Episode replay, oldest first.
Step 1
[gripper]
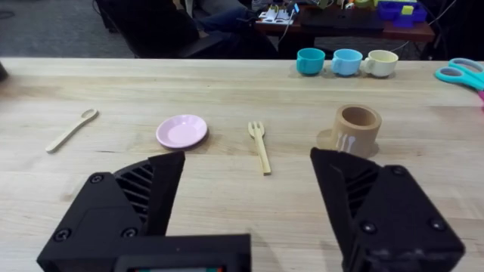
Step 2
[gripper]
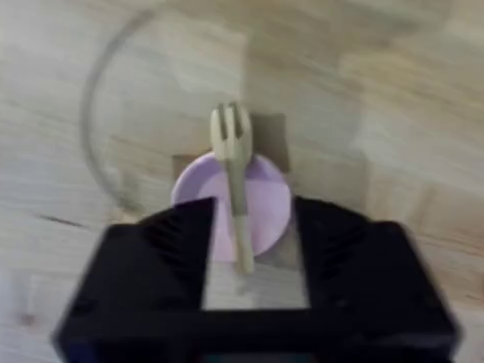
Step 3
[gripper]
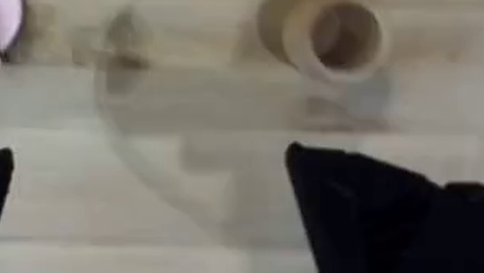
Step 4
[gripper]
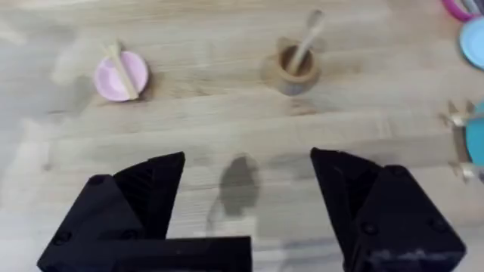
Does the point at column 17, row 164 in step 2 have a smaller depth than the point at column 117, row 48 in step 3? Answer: Yes.
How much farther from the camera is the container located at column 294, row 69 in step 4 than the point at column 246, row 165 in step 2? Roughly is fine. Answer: 14cm.
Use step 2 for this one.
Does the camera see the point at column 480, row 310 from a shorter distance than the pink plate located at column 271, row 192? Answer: No.
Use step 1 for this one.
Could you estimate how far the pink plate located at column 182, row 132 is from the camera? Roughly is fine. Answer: 44cm.
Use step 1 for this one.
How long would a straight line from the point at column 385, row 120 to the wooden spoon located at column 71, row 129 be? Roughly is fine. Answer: 52cm.
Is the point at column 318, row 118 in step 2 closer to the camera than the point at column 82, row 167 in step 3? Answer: Yes.
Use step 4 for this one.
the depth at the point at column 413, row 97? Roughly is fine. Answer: 40cm.
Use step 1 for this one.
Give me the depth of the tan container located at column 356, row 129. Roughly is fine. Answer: 36cm.
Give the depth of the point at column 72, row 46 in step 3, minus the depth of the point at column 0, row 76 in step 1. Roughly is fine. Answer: -17cm.
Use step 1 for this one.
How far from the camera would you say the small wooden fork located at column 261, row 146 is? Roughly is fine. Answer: 41cm.
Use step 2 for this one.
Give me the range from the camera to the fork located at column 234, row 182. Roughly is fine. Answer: 23cm.
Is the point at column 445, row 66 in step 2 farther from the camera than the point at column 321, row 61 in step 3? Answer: No.
